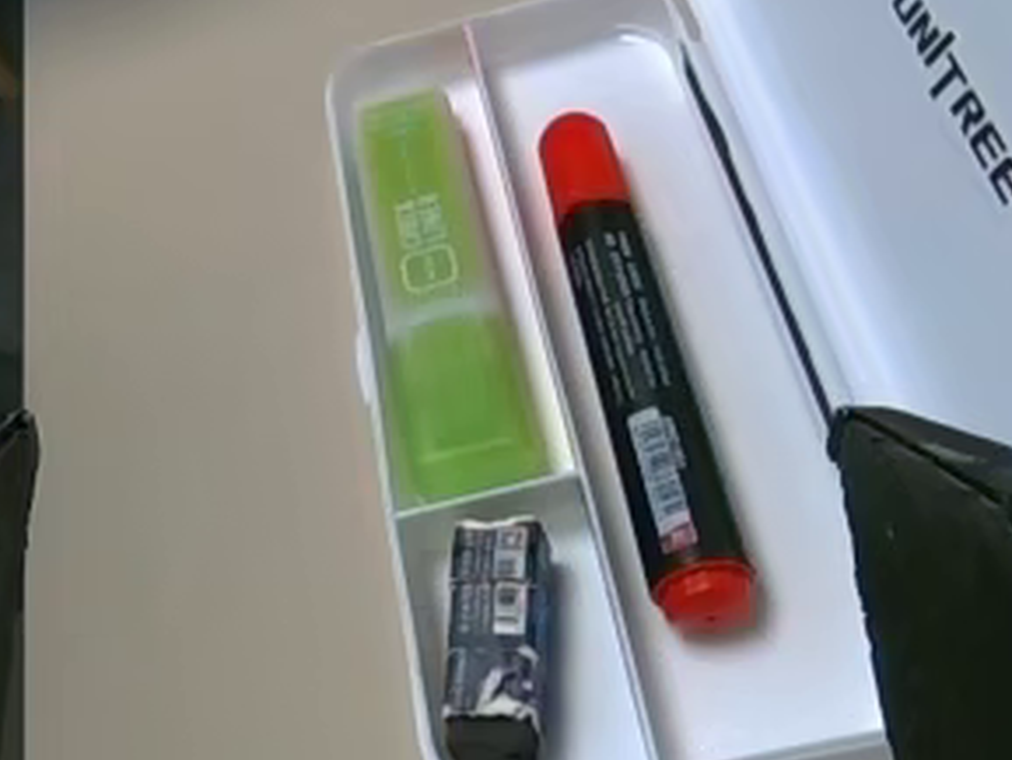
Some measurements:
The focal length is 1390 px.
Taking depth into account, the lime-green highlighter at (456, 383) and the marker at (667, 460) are 5 cm apart.
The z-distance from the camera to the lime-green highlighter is 28 cm.
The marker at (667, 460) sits 25 cm from the camera.
